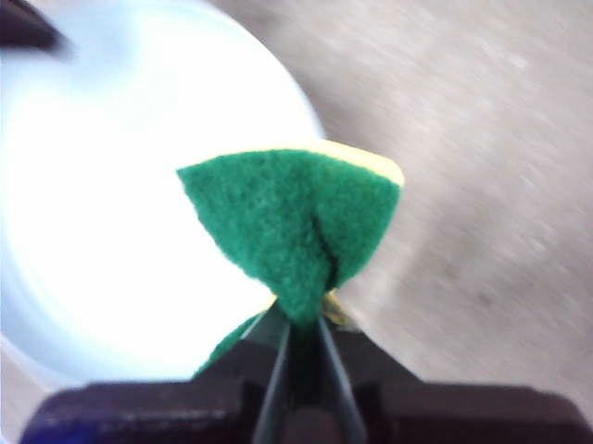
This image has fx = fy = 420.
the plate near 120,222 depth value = 24 centimeters.
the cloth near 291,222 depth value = 11 centimeters.
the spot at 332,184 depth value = 11 centimeters.
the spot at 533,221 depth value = 26 centimeters.
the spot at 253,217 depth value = 11 centimeters.
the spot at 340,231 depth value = 11 centimeters.
